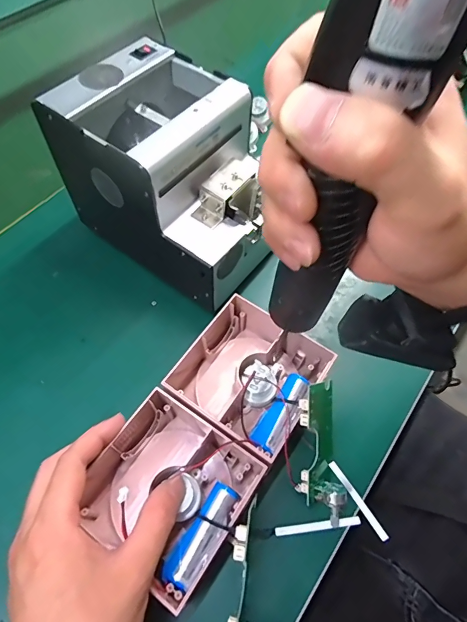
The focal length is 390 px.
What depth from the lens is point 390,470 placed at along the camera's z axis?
45.3cm

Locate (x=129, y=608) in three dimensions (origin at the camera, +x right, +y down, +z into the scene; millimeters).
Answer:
(-54, 156, 206)

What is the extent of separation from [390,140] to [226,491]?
24.9 cm

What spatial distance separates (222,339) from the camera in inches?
13.92

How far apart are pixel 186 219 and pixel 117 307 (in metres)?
0.120

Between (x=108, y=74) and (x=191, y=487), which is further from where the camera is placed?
(x=108, y=74)

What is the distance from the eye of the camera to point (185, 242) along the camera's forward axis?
0.321 metres

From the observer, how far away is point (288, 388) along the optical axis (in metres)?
0.320

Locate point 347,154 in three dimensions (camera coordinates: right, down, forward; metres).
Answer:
(0.034, -0.046, 0.116)

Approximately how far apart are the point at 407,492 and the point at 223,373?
269 mm

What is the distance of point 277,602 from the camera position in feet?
0.886

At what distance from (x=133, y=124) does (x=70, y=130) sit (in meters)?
0.071

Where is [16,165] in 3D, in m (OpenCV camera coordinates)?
(-0.255, -0.172, 0.462)

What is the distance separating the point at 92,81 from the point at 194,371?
25.1 cm

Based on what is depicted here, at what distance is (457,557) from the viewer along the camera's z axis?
405 mm

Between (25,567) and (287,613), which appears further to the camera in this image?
(287,613)

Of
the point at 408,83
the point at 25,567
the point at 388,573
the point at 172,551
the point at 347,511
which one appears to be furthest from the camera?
the point at 388,573

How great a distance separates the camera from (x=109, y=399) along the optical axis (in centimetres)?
35.6

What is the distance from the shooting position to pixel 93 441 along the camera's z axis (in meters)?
0.259

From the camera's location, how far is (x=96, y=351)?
370mm

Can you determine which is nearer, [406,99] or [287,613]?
[406,99]

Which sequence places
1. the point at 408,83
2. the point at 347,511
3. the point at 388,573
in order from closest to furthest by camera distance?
the point at 408,83, the point at 347,511, the point at 388,573

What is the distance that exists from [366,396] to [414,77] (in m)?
0.276
